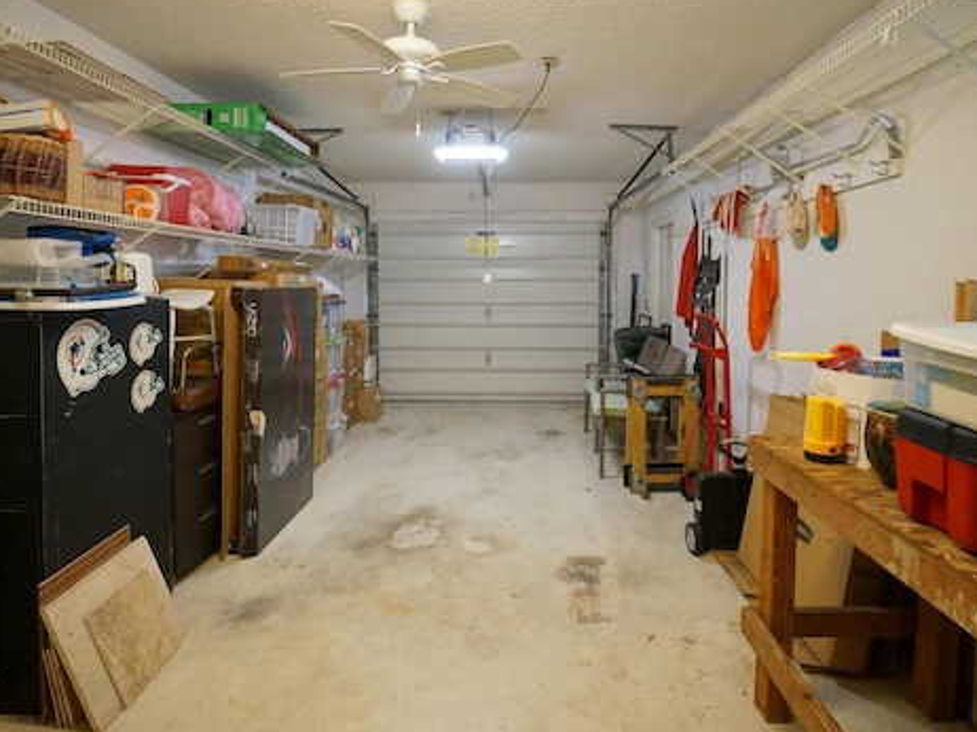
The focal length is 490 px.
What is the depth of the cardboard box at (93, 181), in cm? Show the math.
Opposite edges: (78, 139), (78, 207)
Actual size: about 26.5 cm
Size in pixels = 207 - 139 = 68 px
Distance = focal length * actual size / size in pixels = 490 * 26.5 / 68 = 191.0 cm
